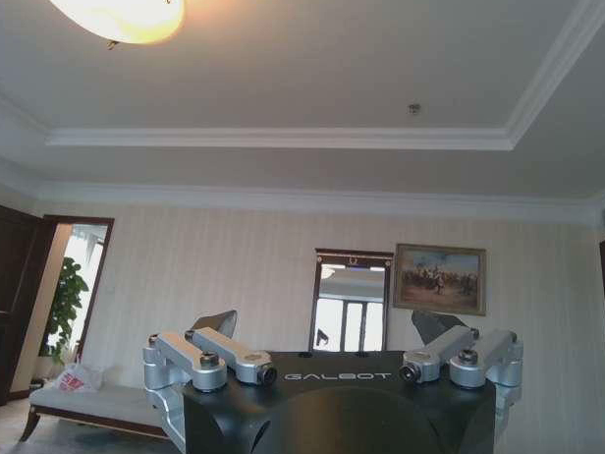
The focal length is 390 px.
1. Give me the depth of the point at (565, 237). Report lengths in m.
The point at (565, 237) sits about 3.31m away.
2. Where along the depth axis is the point at (134, 165), counting from the camera in m?
Roughly 3.66m from the viewpoint.
3. Determine whether the point at (152, 68) or the point at (327, 278) is closer to the camera.
The point at (152, 68) is closer to the camera.
4. Estimate, in the real 3D scene, the distance from the point at (152, 68) to the point at (327, 278). Report lengths in m.
It comes to 2.22m.
5. Distance of the point at (118, 313) from the lens in m?
Its depth is about 3.86m.
6. From where the camera is, is the point at (273, 296) the more distant one compared to the point at (19, 11)? (yes/no)
Yes.
